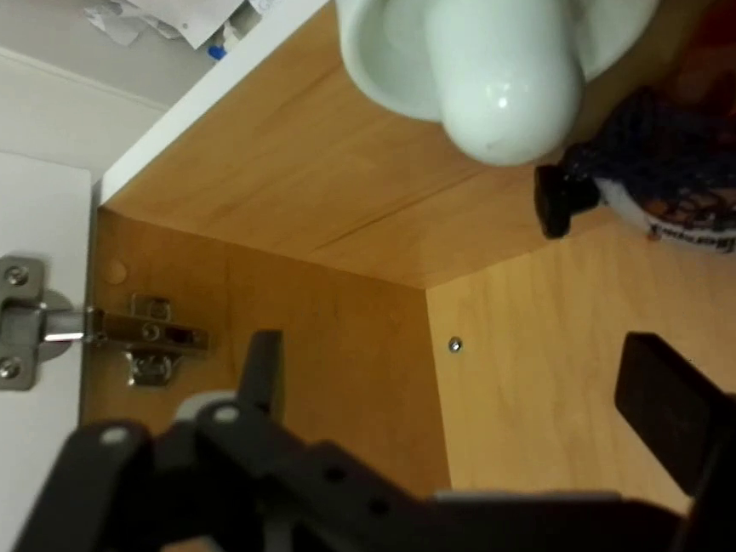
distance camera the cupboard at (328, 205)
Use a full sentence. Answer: The depth of the cupboard at (328, 205) is 366 mm.
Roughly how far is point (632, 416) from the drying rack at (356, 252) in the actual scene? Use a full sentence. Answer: I don't see the drying rack anywhere in the frame.
